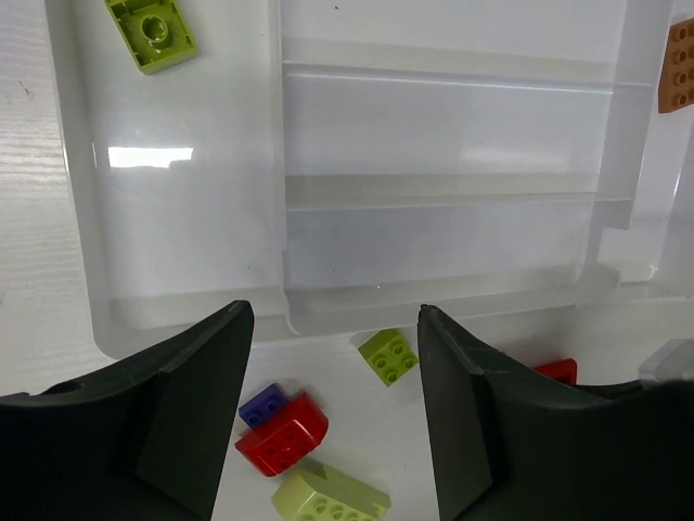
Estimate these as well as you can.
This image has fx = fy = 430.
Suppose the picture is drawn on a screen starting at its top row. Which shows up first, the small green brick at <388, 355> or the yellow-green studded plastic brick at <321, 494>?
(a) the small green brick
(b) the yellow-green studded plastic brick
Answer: (a)
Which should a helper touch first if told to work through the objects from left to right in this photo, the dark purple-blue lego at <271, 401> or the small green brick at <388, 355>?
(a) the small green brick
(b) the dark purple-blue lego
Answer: (b)
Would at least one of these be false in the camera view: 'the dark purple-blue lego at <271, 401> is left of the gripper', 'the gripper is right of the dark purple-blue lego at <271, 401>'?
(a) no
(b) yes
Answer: (a)
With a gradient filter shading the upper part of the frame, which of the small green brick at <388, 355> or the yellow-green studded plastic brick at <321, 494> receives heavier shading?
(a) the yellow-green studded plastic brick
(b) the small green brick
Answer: (b)
